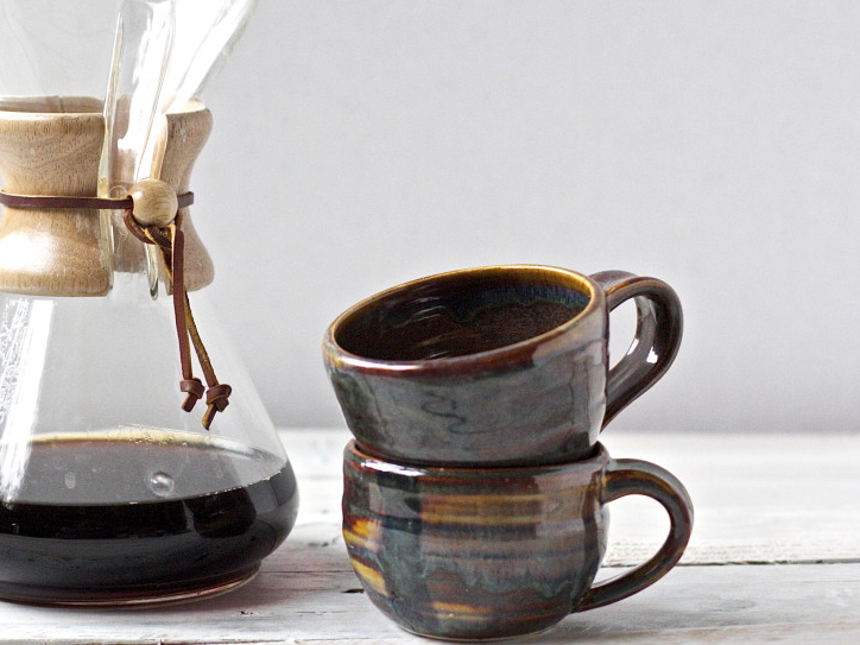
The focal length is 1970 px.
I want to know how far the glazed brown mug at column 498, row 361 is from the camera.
26.6 in

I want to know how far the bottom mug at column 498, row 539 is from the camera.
27.5 in

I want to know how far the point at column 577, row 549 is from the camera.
27.9 in

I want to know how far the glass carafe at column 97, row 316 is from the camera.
30.5 in

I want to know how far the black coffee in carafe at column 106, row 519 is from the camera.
28.9 in

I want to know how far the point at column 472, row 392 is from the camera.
26.8 in

